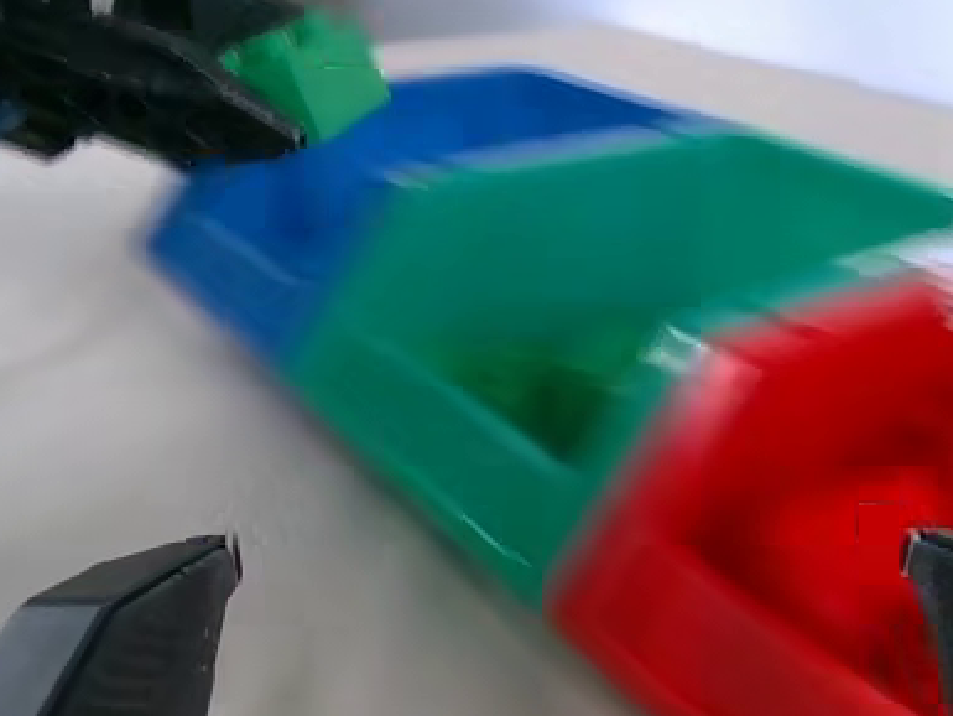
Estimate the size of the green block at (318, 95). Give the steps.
Real span ≈ 2.8 cm
Edges: (283, 25), (337, 133)
Span in the image = √((337 − 283)² + (133 − 25)²) = 121 px
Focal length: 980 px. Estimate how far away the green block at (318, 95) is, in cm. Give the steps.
Distance from the camera = focal length × real span / span in the image = 980 × 2.8 / 121 = 22.7 cm
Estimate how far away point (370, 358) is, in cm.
26.3
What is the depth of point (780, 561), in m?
0.187
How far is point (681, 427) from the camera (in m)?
0.197
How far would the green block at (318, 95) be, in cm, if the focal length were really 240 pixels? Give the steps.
Distance from the camera = focal length × real span / span in the image = 240 × 2.8 / 121 = 5.6 cm
